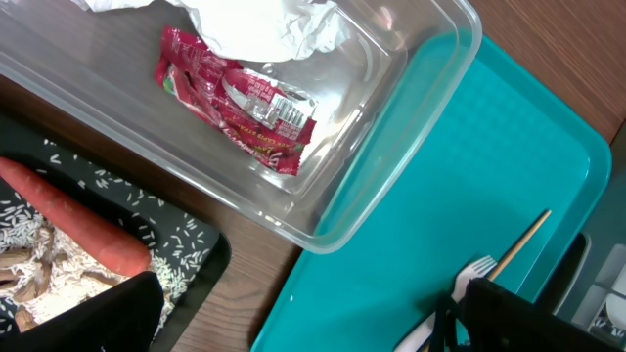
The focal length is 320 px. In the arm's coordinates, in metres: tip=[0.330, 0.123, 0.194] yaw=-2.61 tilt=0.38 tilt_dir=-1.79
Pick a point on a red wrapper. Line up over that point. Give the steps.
Red wrapper: at (252, 107)
Spot straight below the gripper: (254, 175)
Gap right in the picture: about -0.001 m
Gap up in the picture: about 0.059 m
Picture right, in the arm's axes = (cos(yaw), sin(yaw)) = (cos(-2.61), sin(-2.61)) = (-0.862, -0.507)
Picture up, in the arm's axes = (-sin(yaw), cos(yaw)) = (0.507, -0.862)
Move = gap right * picture right + gap up * picture up = -0.001 * (-0.862, -0.507) + 0.059 * (0.507, -0.862) = (0.031, -0.050) m
New position = tip + move = (0.330, 0.123) + (0.031, -0.050) = (0.361, 0.073) m
Length of the move = sqrt(0.031^2 + (-0.050)^2) = 0.059 m
Lined up already (within 0.02 m)? 0.059 >= 0.02, so no
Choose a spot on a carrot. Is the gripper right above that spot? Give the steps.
Carrot: at (113, 247)
Spot straight below the gripper: (254, 175)
Gap right in the picture: about -0.111 m
Gap up in the picture: about -0.049 m
Picture right, in the arm's axes = (cos(yaw), sin(yaw)) = (cos(-2.61), sin(-2.61)) = (-0.862, -0.507)
Picture up, in the arm's axes = (-sin(yaw), cos(yaw)) = (0.507, -0.862)
Move = gap right * picture right + gap up * picture up = -0.111 * (-0.862, -0.507) + (-0.049) * (0.507, -0.862) = (0.071, 0.099) m
New position = tip + move = (0.330, 0.123) + (0.071, 0.099) = (0.401, 0.222) m
Length of the move = sqrt(0.071^2 + 0.099^2) = 0.122 m
Lined up (within 0.02 m)? 0.122 >= 0.02, so no
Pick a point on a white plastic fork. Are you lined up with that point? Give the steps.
White plastic fork: at (481, 267)
Spot straight below the gripper: (254, 175)
Gap right in the picture: about 0.258 m
Gap up in the picture: about -0.118 m
Picture right, in the arm's axes = (cos(yaw), sin(yaw)) = (cos(-2.61), sin(-2.61)) = (-0.862, -0.507)
Picture up, in the arm's axes = (-sin(yaw), cos(yaw)) = (0.507, -0.862)
Move = gap right * picture right + gap up * picture up = 0.258 * (-0.862, -0.507) + (-0.118) * (0.507, -0.862) = (-0.282, -0.029) m
New position = tip + move = (0.330, 0.123) + (-0.282, -0.029) = (0.048, 0.094) m
Length of the move = sqrt((-0.282)^2 + (-0.029)^2) = 0.283 m
Lined up (within 0.02 m)? 0.283 >= 0.02, so no
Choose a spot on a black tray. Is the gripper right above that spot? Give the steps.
Black tray: at (26, 147)
Spot straight below the gripper: (254, 175)
Gap right in the picture: about -0.169 m
Gap up in the picture: about 0.029 m
Picture right, in the arm's axes = (cos(yaw), sin(yaw)) = (cos(-2.61), sin(-2.61)) = (-0.862, -0.507)
Picture up, in the arm's axes = (-sin(yaw), cos(yaw)) = (0.507, -0.862)
Move = gap right * picture right + gap up * picture up = -0.169 * (-0.862, -0.507) + 0.029 * (0.507, -0.862) = (0.160, 0.061) m
New position = tip + move = (0.330, 0.123) + (0.160, 0.061) = (0.490, 0.184) m
Length of the move = sqrt(0.160^2 + 0.061^2) = 0.171 m
Lined up (within 0.02 m)? 0.171 >= 0.02, so no
